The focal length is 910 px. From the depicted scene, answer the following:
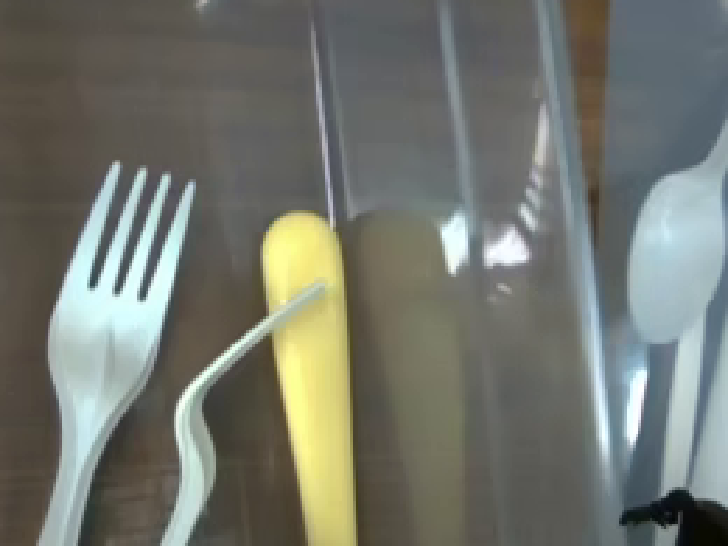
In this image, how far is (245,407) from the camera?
239mm

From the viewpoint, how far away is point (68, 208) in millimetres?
225

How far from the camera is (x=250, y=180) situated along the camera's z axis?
9.60 inches

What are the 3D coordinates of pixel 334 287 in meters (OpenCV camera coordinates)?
(-0.008, 0.004, 0.246)

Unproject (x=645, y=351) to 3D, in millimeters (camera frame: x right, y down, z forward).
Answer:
(87, 24, 290)

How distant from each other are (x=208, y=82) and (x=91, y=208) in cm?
4.7

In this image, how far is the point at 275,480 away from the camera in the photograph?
0.791ft

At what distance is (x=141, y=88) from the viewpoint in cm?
23.4

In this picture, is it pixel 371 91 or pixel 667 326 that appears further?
pixel 667 326

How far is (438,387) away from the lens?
0.261m

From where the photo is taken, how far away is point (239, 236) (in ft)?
0.792

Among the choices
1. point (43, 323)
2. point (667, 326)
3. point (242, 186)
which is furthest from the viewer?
point (667, 326)

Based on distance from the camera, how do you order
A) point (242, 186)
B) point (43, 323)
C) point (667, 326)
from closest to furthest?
1. point (43, 323)
2. point (242, 186)
3. point (667, 326)

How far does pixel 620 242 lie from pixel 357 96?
98 millimetres

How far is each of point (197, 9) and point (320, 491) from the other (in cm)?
13.3

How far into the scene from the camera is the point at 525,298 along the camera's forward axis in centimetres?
26.7

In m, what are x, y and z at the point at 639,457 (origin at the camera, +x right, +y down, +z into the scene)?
(0.084, 0.056, 0.286)

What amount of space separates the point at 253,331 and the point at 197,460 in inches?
1.40

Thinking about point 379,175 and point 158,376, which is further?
point 379,175

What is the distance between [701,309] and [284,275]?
0.142 m

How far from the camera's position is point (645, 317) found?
291 mm

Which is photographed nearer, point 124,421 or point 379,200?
point 124,421

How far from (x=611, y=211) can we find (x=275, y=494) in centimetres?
13.6
